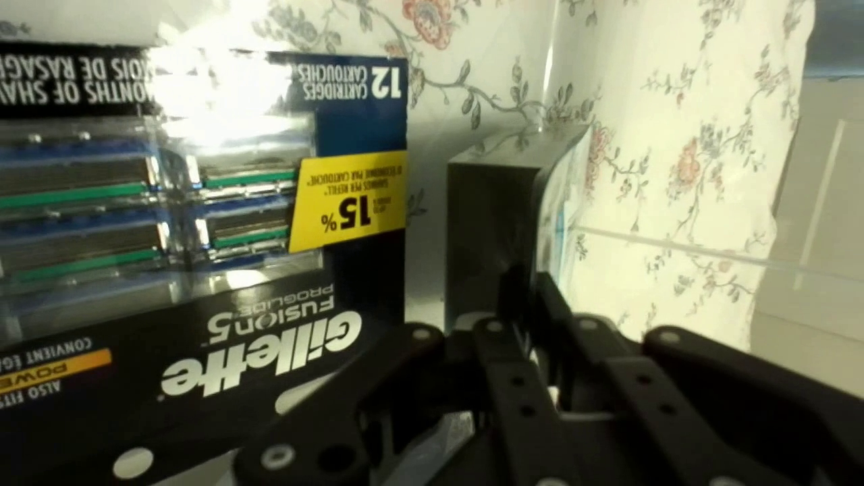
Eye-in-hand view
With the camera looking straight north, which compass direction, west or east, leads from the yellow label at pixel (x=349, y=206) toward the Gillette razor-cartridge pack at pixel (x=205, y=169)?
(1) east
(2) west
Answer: (2) west
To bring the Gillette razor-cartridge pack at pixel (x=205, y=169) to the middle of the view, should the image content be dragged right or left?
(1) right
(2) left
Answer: (1) right
